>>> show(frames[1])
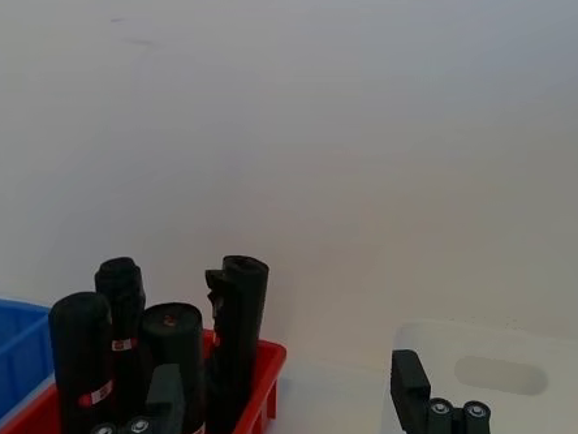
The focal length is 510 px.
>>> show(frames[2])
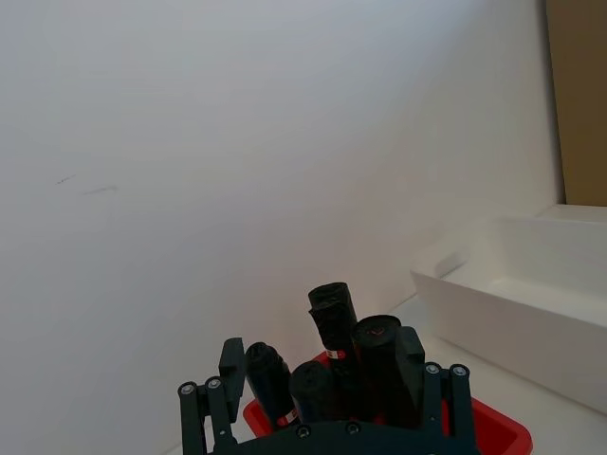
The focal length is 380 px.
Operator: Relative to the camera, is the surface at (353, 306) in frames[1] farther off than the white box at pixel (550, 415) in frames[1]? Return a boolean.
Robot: True
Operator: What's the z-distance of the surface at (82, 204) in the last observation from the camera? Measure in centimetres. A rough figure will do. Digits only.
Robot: 42
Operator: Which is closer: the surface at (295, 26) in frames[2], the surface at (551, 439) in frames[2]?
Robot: surface at (551, 439) in frames[2]
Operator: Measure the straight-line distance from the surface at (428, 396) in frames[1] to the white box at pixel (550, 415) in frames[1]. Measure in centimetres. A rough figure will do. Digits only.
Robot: 37
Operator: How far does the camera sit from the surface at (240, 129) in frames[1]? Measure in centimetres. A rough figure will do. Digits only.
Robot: 55
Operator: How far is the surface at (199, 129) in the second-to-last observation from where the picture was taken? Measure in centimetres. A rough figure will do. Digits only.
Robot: 56
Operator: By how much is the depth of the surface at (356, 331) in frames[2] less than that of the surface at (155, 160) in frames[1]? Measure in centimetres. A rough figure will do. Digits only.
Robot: 25
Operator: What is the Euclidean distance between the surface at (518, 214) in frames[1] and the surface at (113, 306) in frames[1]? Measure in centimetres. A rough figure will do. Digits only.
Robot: 38
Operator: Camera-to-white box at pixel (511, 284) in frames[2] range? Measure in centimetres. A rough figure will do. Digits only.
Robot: 58
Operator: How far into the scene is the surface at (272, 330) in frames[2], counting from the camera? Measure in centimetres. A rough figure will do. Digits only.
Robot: 54
